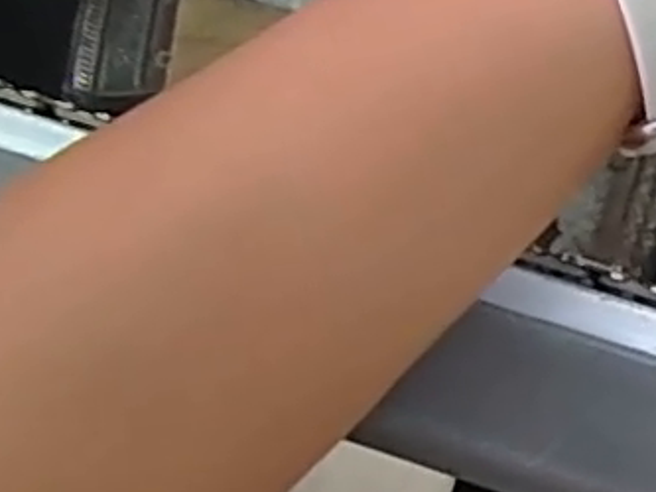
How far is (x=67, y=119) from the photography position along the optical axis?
268 millimetres

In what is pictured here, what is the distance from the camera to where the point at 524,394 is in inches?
9.67

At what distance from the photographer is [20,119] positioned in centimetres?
26.4

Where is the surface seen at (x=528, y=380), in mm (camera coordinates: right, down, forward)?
(44, 29, 245)

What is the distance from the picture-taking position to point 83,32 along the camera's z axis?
1.078 ft

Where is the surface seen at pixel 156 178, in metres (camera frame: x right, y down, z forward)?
(-0.030, -0.012, 0.195)

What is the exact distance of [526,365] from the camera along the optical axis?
24.5cm

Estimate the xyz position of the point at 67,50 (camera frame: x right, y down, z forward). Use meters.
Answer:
(-0.076, -0.058, 0.328)

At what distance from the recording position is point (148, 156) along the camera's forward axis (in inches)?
7.80

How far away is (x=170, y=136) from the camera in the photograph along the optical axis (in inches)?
7.78

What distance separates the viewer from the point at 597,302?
0.246m

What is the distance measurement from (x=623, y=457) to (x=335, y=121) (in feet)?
0.345

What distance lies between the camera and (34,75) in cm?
32.5
